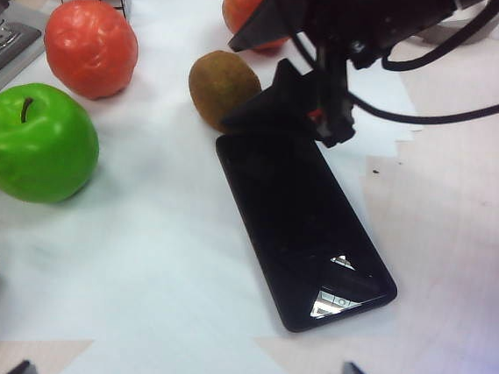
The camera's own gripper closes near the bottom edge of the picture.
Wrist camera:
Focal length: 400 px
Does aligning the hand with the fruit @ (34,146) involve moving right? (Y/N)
N
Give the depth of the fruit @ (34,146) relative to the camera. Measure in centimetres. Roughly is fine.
Somewhere near 25 centimeters.
